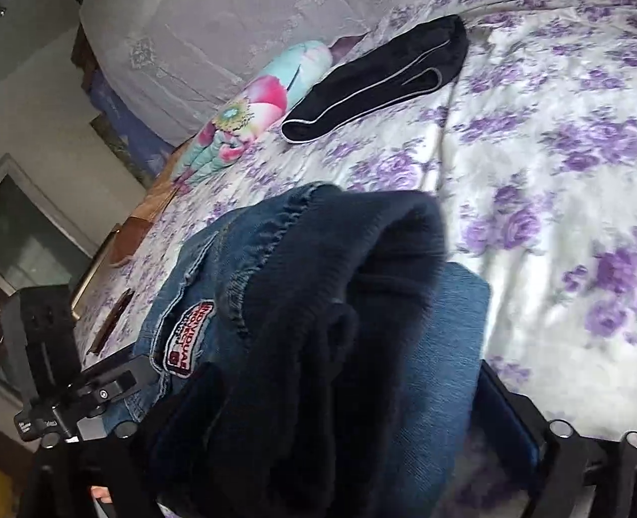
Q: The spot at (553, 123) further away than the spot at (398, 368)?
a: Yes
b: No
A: a
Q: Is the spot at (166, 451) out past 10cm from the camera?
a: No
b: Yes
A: a
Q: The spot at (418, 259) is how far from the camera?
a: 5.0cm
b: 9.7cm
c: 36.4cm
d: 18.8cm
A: b
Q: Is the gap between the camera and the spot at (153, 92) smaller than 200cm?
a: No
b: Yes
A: b
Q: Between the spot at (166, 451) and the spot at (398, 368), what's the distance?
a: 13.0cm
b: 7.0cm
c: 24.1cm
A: b
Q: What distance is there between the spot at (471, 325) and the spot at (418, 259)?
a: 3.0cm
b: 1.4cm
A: a
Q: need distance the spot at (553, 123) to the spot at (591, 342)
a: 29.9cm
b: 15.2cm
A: b
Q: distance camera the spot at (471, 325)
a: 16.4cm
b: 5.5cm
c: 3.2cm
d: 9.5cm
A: d
